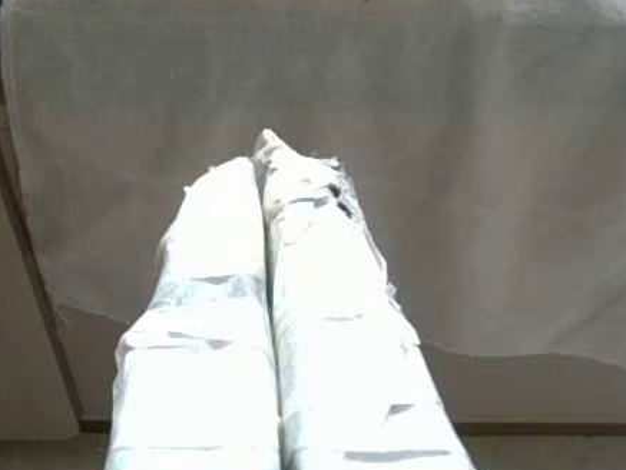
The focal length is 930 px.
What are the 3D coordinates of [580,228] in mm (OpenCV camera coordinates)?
(119, -3, 436)

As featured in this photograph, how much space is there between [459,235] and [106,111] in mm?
176

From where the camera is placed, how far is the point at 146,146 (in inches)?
14.54

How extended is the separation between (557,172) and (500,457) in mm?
378

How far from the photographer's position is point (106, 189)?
388mm

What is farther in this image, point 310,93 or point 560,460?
point 560,460

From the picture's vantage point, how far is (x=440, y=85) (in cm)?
35.3

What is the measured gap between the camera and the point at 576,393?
0.642 m

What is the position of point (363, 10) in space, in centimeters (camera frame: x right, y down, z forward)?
(1.6, -7.9, 32.7)

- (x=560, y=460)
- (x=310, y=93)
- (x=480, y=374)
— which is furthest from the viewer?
(x=560, y=460)

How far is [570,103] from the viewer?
36.6 cm

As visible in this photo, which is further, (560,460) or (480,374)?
(560,460)

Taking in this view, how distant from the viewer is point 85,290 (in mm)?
461

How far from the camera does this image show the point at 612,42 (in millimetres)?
347

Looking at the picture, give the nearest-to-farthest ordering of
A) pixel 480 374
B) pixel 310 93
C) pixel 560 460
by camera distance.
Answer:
pixel 310 93, pixel 480 374, pixel 560 460

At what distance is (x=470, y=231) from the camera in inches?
16.98

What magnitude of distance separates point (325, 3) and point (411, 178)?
0.100 m

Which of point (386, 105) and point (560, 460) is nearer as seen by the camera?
point (386, 105)

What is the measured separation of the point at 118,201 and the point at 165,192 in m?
0.021

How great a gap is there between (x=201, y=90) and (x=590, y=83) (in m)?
0.146

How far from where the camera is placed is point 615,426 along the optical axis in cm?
71.7

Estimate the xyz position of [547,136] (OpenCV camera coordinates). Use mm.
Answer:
(91, -39, 380)

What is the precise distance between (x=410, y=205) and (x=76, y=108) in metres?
0.154
